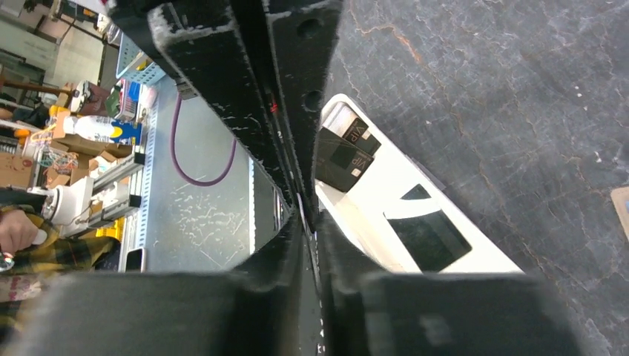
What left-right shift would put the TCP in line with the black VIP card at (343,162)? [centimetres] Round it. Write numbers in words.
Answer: four centimetres to the right
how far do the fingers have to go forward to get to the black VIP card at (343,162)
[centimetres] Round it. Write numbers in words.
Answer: seventeen centimetres
